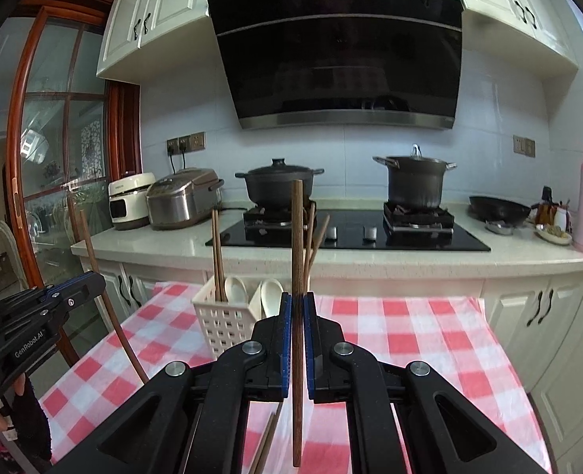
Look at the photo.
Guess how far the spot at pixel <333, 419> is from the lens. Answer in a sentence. That's 9.9 in.
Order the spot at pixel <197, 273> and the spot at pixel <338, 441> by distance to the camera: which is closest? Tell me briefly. the spot at pixel <338, 441>
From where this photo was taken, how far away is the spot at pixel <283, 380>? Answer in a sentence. I'd estimate 2.6 in.
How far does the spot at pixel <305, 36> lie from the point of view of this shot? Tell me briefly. 25.2 in.
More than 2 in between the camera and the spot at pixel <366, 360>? Yes.
